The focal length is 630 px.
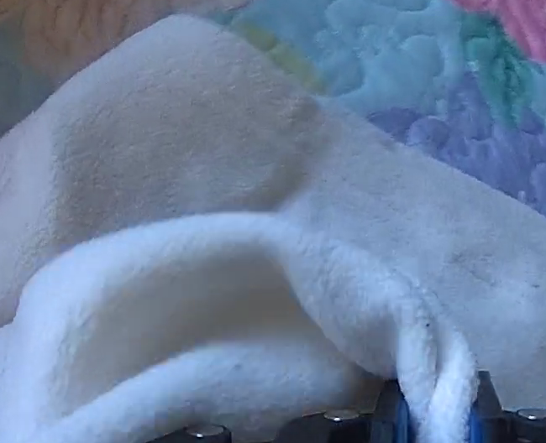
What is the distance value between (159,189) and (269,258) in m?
0.05

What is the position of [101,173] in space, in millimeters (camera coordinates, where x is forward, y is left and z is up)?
(159, 45, 12)

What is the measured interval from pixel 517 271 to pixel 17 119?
7.20 inches

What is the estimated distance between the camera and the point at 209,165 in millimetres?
176

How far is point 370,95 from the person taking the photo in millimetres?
246

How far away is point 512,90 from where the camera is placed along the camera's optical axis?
281mm

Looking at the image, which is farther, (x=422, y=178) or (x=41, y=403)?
(x=422, y=178)

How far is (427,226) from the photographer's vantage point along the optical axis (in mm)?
208

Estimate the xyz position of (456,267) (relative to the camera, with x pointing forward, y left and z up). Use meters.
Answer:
(0.206, -0.062, -0.015)

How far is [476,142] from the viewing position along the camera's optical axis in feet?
0.85

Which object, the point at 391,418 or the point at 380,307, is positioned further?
the point at 380,307

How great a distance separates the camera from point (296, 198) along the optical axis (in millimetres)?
192

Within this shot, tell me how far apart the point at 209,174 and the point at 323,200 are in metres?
0.04

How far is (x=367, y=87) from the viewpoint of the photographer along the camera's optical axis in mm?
247

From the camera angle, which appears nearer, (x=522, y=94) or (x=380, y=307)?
(x=380, y=307)

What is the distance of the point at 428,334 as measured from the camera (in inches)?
5.19

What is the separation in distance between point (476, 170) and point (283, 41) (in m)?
0.10

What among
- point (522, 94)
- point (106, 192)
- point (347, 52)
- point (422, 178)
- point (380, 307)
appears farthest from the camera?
point (522, 94)

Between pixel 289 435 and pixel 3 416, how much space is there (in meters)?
0.07

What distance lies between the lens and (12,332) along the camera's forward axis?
5.24 inches

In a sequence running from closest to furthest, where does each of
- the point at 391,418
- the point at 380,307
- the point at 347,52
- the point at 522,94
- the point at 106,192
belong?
1. the point at 391,418
2. the point at 380,307
3. the point at 106,192
4. the point at 347,52
5. the point at 522,94

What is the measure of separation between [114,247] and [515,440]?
0.09m

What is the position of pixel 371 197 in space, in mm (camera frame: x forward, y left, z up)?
(205, -32, 8)
